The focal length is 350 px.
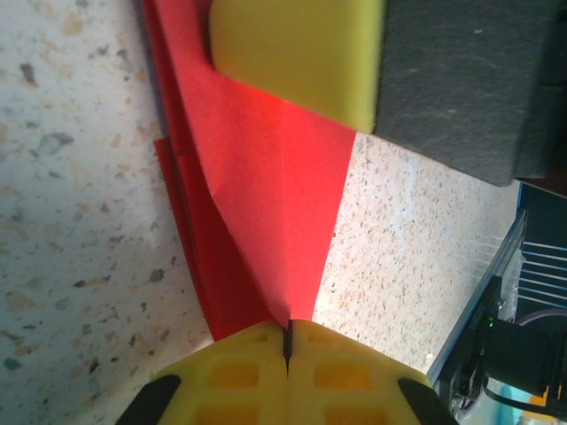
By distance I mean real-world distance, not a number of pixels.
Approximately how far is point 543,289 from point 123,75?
72.1cm

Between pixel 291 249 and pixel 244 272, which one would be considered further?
pixel 291 249

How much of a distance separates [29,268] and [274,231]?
0.063 meters

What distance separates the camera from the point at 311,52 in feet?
0.203

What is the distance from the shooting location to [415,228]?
0.686 feet

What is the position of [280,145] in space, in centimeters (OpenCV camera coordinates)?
(-0.1, -2.1, 10.7)

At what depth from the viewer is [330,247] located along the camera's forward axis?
0.140m

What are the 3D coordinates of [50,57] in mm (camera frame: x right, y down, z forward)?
(-42, -28, 62)

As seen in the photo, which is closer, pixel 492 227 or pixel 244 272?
pixel 244 272

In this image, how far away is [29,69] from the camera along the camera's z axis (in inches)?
2.34

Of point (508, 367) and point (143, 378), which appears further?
point (508, 367)

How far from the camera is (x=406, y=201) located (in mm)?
192

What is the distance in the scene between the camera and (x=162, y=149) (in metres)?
0.080

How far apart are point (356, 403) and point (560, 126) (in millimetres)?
71

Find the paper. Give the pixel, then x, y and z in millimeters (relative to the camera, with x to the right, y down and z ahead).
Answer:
[275,204], at (-3, -2, 108)

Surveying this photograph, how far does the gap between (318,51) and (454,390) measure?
360 millimetres

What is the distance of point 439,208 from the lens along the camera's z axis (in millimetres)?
238

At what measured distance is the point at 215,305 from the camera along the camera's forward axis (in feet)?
0.310
